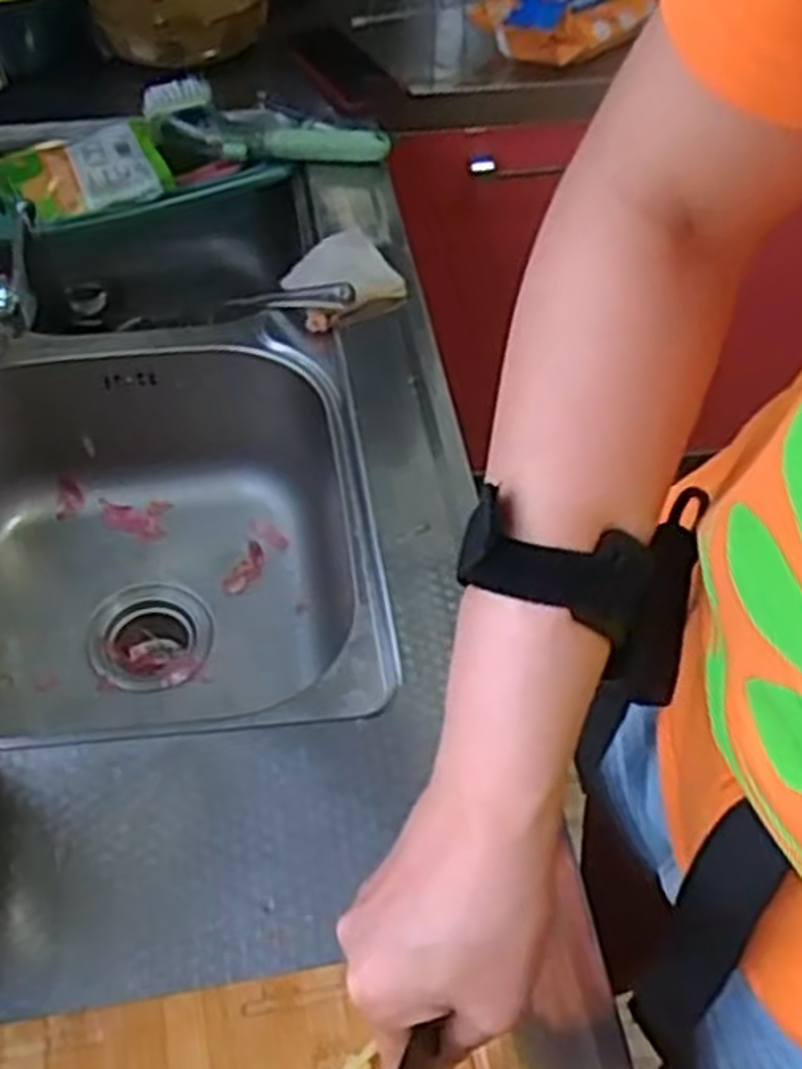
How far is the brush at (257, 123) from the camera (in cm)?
101.5
